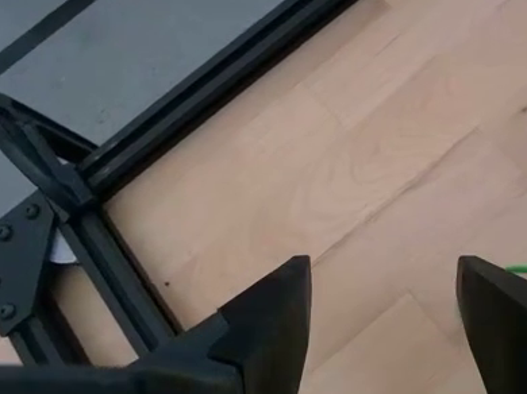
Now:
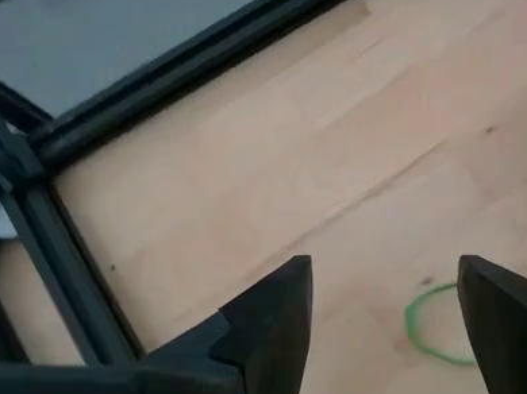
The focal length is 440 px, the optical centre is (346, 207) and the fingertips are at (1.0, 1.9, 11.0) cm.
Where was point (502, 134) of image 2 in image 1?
out of view
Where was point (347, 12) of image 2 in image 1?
[366, 9]
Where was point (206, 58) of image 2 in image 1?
[234, 71]
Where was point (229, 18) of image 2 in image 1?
[251, 29]
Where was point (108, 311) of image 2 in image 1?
[167, 325]
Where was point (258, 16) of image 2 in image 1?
[280, 24]
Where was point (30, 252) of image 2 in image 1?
[90, 276]
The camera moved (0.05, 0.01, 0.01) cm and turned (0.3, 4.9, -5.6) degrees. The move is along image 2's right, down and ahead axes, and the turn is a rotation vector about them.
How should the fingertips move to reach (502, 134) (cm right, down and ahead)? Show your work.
Same point in image 1: out of view, so can't triangulate
Depth by eye: about 26.2 cm
Right of the camera = (x - centre x) * depth / focal length = (502 - 346) * 26.2 / 440 = 9.3 cm
Down from the camera = (y - centre y) * depth / focal length = (134 - 207) * 26.2 / 440 = -4.3 cm
From the fingertips = (right, down, depth) - fingertips = (9.3, -4.3, 26.2) - (1.0, 1.9, 11.0) = (8.3, -6.2, 15.2) cm
Between the fingers? no
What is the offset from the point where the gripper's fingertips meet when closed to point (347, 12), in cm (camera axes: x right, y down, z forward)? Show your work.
Same point in image 1: (366, 9)
Lens distortion: small
Without the rotation = (366, 9) rotated by (-0.3, -4.9, 5.6) degrees = (347, 13)
Disparity in y = 13 - 12 = 1 px, too small to triangulate
Depth by eye: about 28.2 cm
Right of the camera = (x - centre x) * depth / focal length = (347 - 346) * 28.2 / 440 = 0.1 cm
Down from the camera = (y - centre y) * depth / focal length = (12 - 207) * 28.2 / 440 = -12.5 cm
From the fingertips = (right, down, depth) - fingertips = (0.1, -12.5, 28.2) - (1.0, 1.9, 11.0) = (-0.9, -14.4, 17.2) cm
Between the fingers? no
